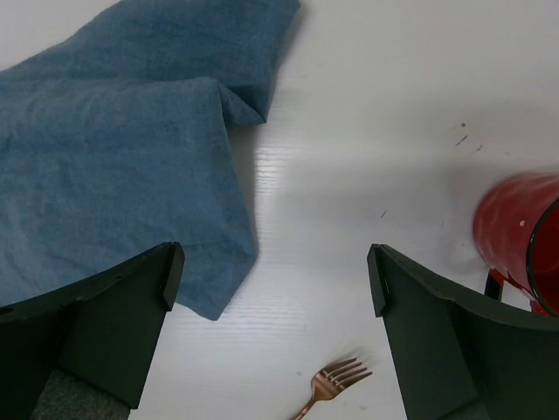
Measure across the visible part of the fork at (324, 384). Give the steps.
Real span ≈ 2.7 cm
Endpoints: (317, 372), (333, 398)
Apparent span = √((333 - 317)² + (398 - 372)²) = 31 px
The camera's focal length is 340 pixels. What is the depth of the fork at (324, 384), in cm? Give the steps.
Distance = focal length × real span / apparent span = 340 × 2.7 / 31 = 29.6 cm
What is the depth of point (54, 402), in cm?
7.5
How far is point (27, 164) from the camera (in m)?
0.26
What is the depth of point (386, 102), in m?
0.26
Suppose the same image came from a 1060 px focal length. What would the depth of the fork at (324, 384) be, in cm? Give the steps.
Distance = focal length × real span / apparent span = 1060 × 2.7 / 31 = 92.3 cm
